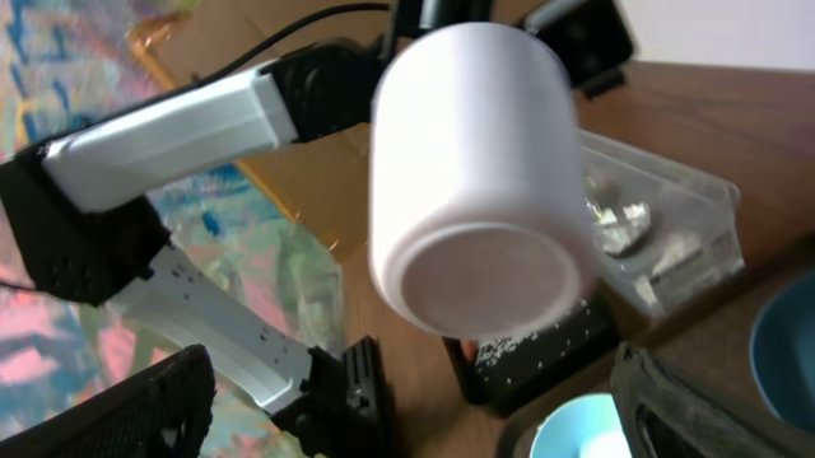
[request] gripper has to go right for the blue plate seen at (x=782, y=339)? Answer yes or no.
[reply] yes
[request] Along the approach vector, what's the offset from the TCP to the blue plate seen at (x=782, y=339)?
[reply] approx. 189 mm
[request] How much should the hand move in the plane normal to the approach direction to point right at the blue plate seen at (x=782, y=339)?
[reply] right: 300 mm and down: 145 mm
